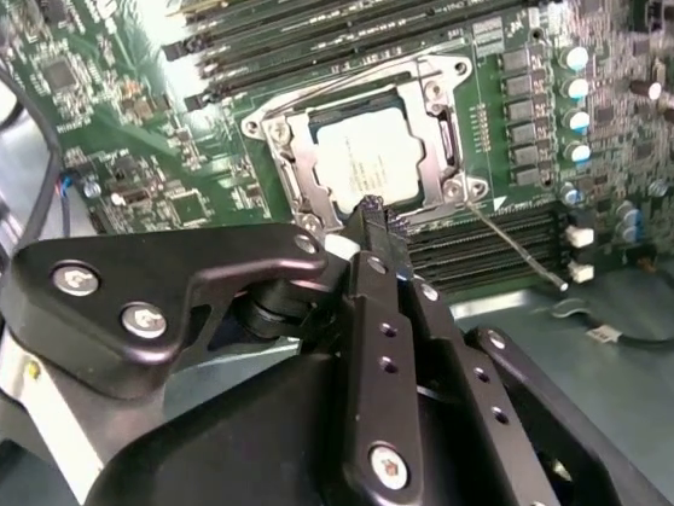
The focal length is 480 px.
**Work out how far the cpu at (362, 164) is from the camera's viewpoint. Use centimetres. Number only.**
21.7

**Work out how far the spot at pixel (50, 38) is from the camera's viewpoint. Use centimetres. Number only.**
20.3

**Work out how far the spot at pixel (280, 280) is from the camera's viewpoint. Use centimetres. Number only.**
10.5

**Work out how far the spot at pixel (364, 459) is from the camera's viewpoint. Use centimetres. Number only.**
6.1

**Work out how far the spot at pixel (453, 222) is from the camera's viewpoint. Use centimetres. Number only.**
23.8

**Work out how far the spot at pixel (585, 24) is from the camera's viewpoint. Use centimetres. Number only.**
19.4

